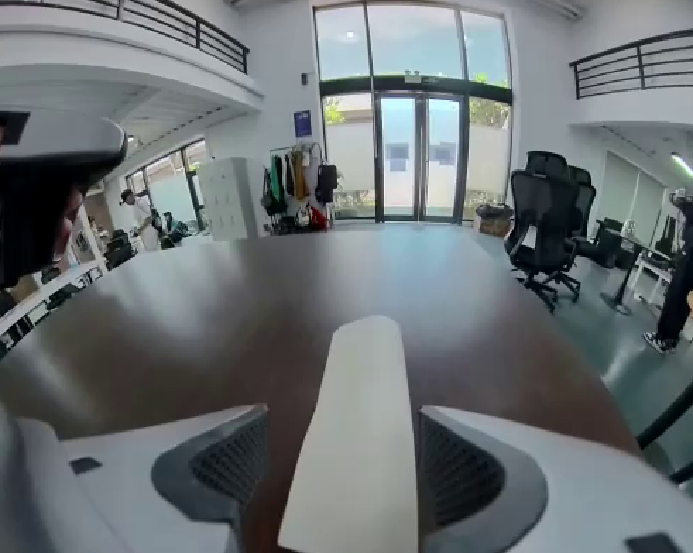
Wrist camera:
Q: Give the 3D distance separating the table seen at (308, 291) and the point at (164, 280). Give it in m. Roughly is fine.
A: The segment joining the table seen at (308, 291) and the point at (164, 280) has a length of 0.7 meters.
Q: Distance of the point at (199, 153) relative to the point at (260, 332)? Give it in m. Roughly is fine.
A: Measured in 3D, the distance from the point at (260, 332) to the point at (199, 153) is 5.6 meters.
